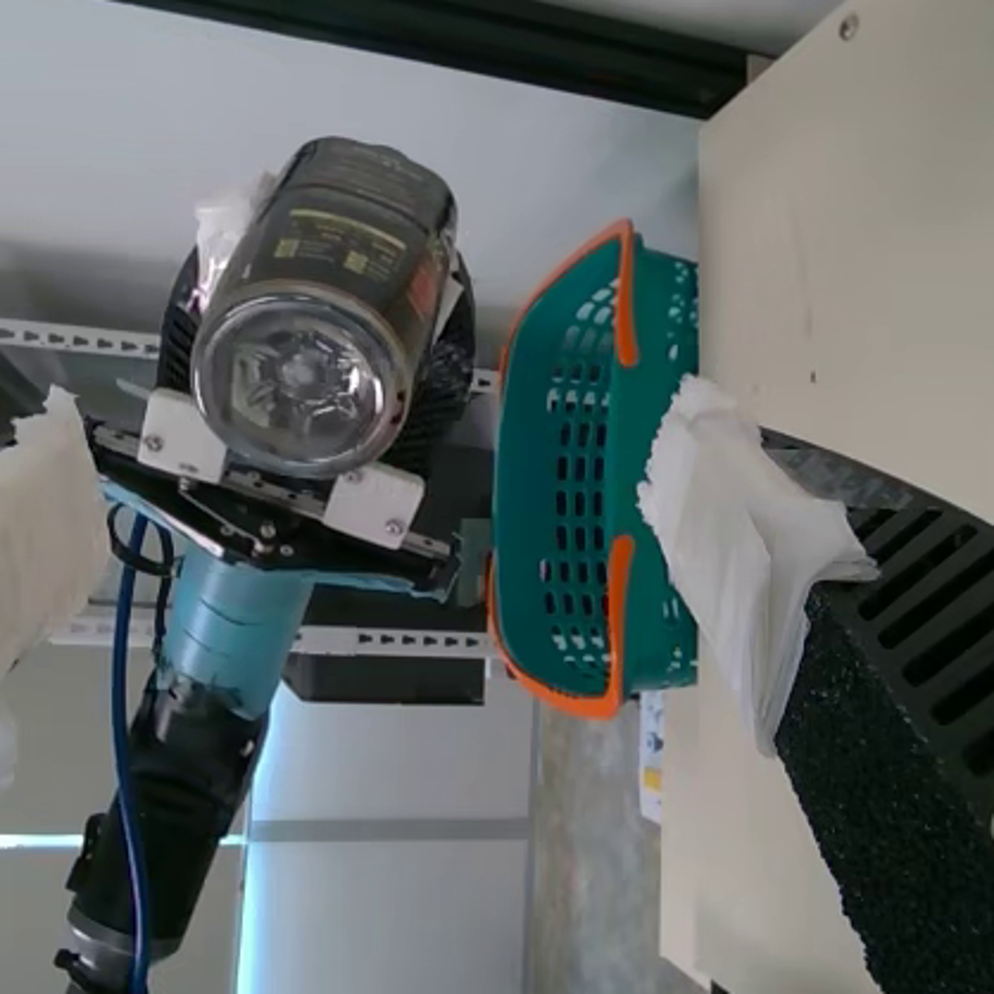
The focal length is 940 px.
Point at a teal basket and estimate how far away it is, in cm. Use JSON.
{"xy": [567, 350], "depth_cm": 92.7}
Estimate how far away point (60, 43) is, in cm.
74.5
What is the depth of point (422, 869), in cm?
267.7
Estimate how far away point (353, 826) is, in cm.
263.9
